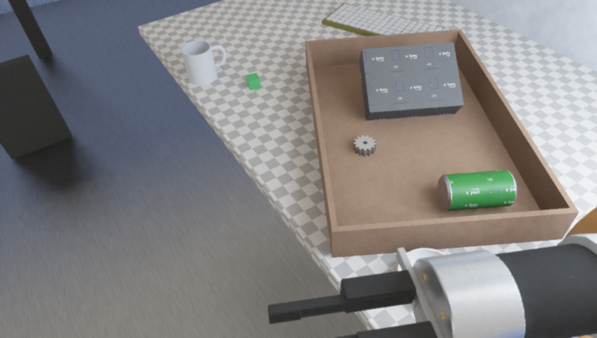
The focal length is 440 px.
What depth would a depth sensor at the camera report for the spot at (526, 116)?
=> 0.999 metres
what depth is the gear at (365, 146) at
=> 0.924 metres
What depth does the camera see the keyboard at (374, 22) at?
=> 1.296 metres
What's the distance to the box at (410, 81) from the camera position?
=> 0.971 metres
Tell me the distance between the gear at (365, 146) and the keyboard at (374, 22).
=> 0.538 metres
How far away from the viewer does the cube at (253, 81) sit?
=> 1.104 metres
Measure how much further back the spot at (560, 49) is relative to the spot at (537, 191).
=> 0.346 metres
